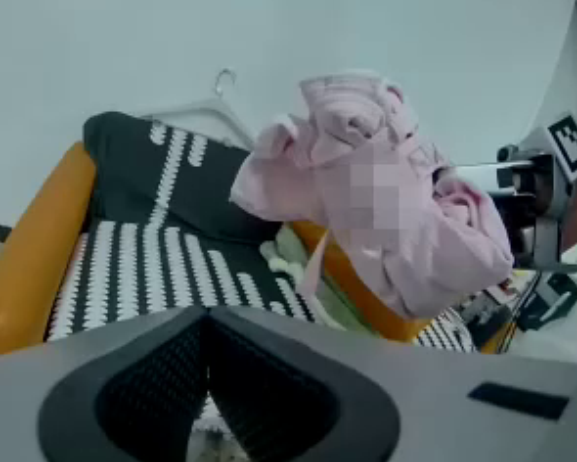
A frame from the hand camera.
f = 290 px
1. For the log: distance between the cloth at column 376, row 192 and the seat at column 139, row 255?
roughly 65.4 centimetres
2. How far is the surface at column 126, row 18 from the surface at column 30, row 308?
roughly 73.4 centimetres
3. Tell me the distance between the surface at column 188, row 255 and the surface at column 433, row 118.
roughly 117.5 centimetres
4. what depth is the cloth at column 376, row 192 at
roughly 26.2 centimetres
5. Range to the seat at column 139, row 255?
roughly 71.6 centimetres
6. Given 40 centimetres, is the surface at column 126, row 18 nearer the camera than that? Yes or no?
no
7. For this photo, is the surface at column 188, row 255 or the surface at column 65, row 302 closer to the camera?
the surface at column 65, row 302
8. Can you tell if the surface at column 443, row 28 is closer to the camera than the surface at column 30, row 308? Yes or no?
no
